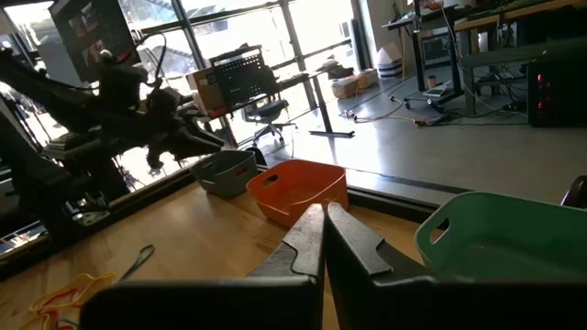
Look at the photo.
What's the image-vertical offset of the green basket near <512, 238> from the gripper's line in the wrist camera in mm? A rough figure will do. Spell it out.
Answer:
Down by one hundred four millimetres.
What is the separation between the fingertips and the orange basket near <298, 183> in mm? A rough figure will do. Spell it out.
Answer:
Four hundred eight millimetres.
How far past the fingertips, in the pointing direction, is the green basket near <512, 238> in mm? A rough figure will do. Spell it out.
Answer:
One hundred thirty-six millimetres.
